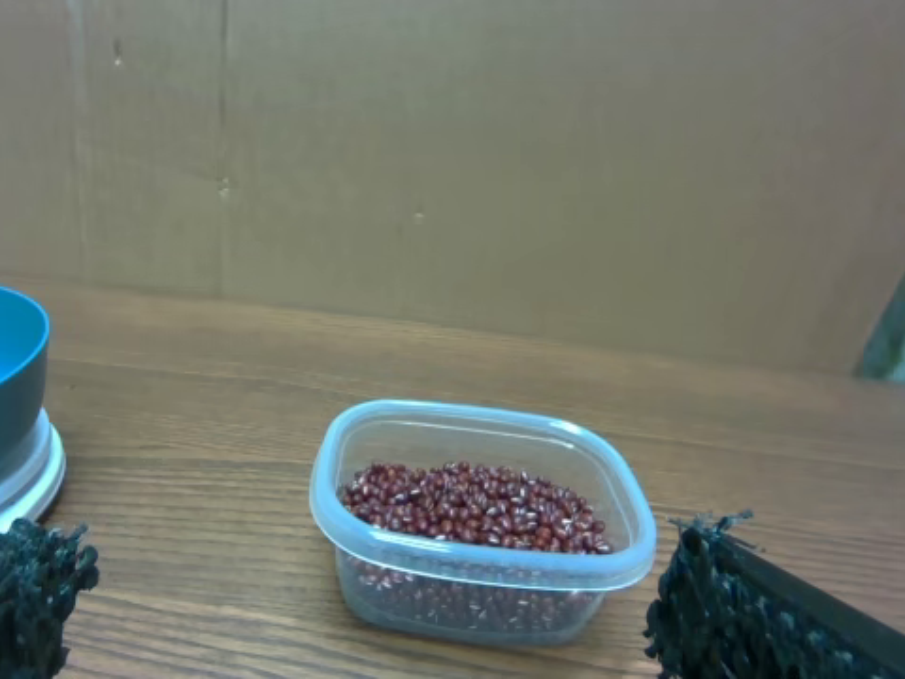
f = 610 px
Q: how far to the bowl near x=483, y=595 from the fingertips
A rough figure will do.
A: 19 centimeters away.
